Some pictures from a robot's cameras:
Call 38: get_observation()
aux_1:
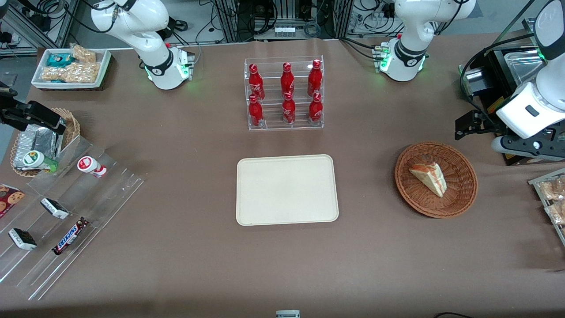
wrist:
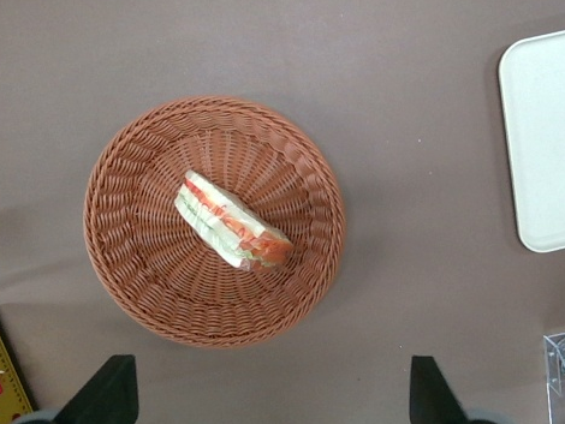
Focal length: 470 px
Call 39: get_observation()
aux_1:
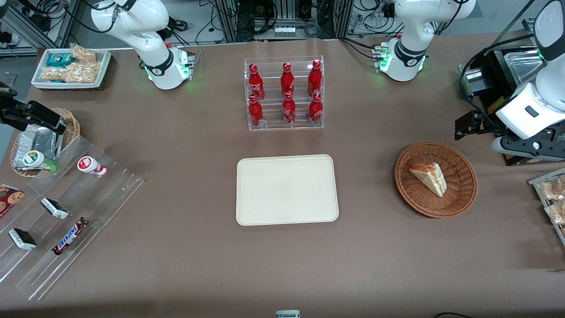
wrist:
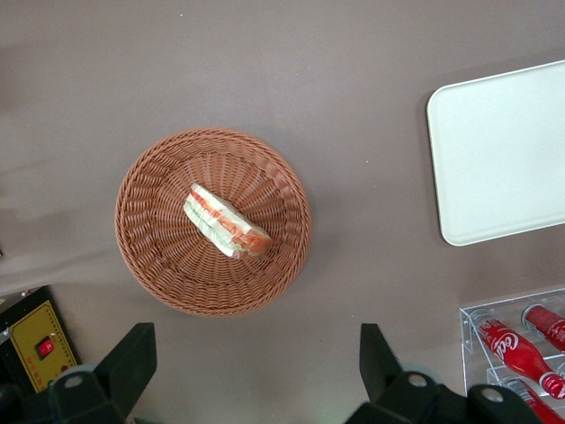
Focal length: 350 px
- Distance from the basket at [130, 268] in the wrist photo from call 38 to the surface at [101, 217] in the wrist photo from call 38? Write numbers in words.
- Seven centimetres.
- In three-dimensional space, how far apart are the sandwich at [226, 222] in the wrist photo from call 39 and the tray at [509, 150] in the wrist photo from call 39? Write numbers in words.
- Forty-seven centimetres.
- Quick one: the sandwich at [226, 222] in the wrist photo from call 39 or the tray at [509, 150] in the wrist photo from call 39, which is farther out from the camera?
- The tray.
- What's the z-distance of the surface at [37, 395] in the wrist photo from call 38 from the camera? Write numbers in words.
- Sixty-four centimetres.
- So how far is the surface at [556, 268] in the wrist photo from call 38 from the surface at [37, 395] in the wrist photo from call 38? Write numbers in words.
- Seventy-one centimetres.
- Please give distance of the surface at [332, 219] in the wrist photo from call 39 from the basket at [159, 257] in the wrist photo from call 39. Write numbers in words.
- Twenty-nine centimetres.
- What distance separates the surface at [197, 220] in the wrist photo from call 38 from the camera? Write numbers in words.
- Fifty-one centimetres.
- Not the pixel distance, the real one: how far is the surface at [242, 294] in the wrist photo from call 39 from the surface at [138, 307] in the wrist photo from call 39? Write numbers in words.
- Nineteen centimetres.
